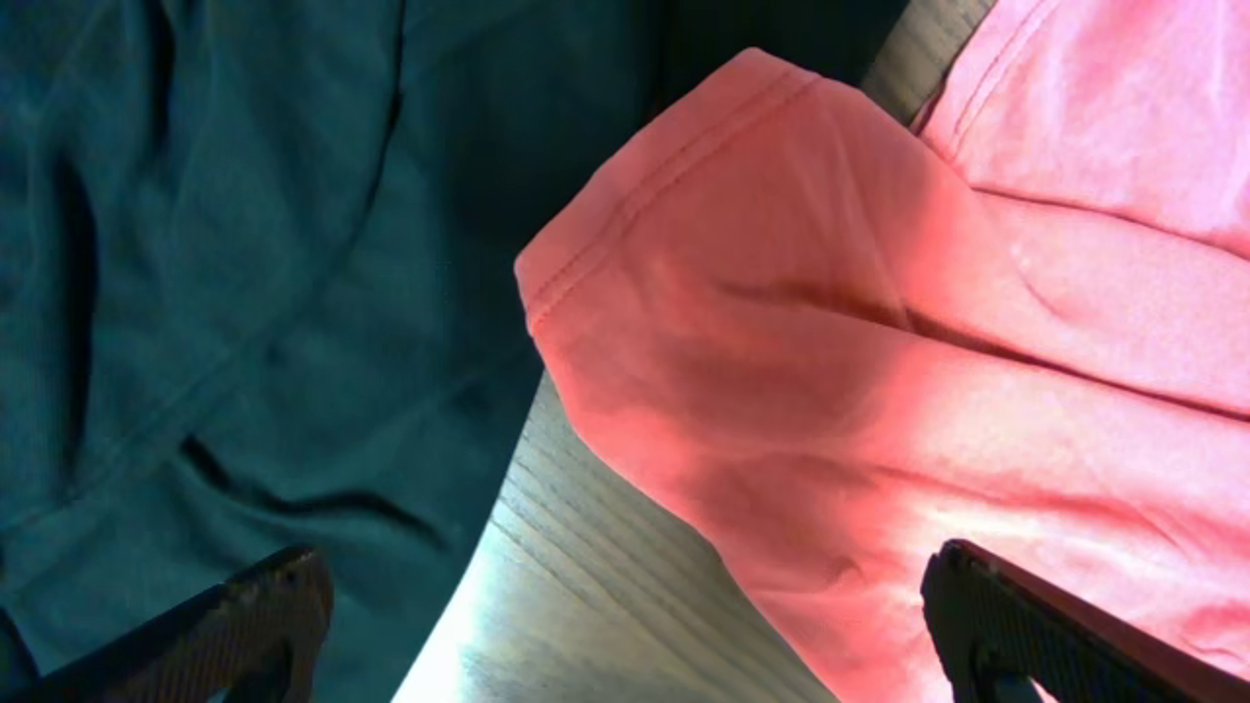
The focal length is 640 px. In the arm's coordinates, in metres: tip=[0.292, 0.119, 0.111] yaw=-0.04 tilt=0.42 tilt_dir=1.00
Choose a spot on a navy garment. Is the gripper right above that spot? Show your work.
Navy garment: at (293, 166)
Going straight down, the gripper lands at: (548, 417)
Gap right in the image ≈ -0.073 m
Gap up in the image ≈ 0.077 m
Image right, in the arm's axes = (cos(yaw), sin(yaw)) = (cos(-0.04), sin(-0.04)) = (0.999, -0.040)
Image up, in the arm's axes = (-sin(yaw), cos(yaw)) = (0.040, 0.999)
Move = gap right × image right + gap up × image up = -0.073 × (0.999, -0.040) + 0.077 × (0.040, 0.999) = (-0.070, 0.080) m
Target = tip + move = (0.292, 0.119) + (-0.070, 0.080) = (0.222, 0.199) m
Distance to move = √((-0.070)² + 0.080²) = 0.106 m
Lined up (within 0.02 m)? 0.106 ≥ 0.02, so no
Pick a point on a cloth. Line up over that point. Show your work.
Cloth: at (891, 334)
Going straight down, the gripper lands at: (548, 417)
Gap right in the image ≈ 0.125 m
Gap up in the image ≈ 0.027 m
Image right, in the arm's axes = (cos(yaw), sin(yaw)) = (cos(-0.04), sin(-0.04)) = (0.999, -0.040)
Image up, in the arm's axes = (-sin(yaw), cos(yaw)) = (0.040, 0.999)
Move = gap right × image right + gap up × image up = 0.125 × (0.999, -0.040) + 0.027 × (0.040, 0.999) = (0.126, 0.022) m
Target = tip + move = (0.292, 0.119) + (0.126, 0.022) = (0.418, 0.141) m
Distance to move = √(0.126² + 0.022²) = 0.128 m
Already lined up (within 0.02 m)? 0.128 ≥ 0.02, so no
